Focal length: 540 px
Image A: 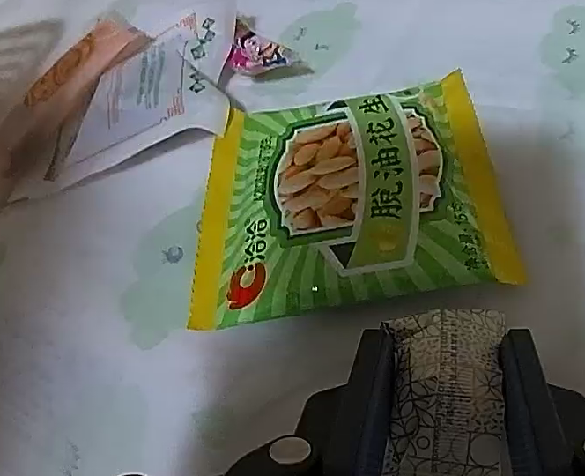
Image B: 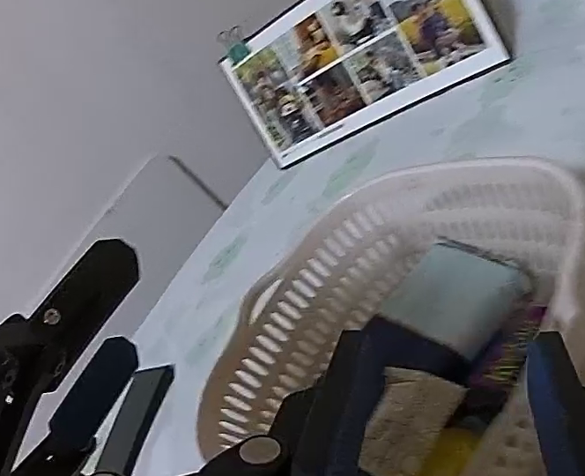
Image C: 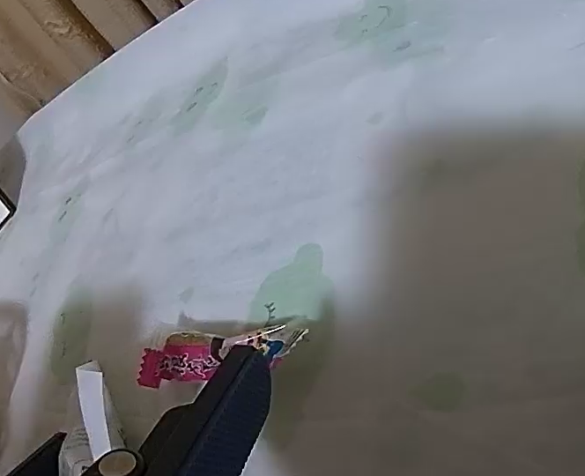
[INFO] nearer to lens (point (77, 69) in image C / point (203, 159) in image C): point (203, 159) in image C
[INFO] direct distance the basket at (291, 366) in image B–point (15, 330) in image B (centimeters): 16.6
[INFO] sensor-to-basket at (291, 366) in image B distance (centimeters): 27.5
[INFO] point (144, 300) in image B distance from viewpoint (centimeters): 105.7
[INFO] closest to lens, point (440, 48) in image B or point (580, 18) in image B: point (580, 18) in image B
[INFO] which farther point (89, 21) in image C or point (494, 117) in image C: point (89, 21) in image C
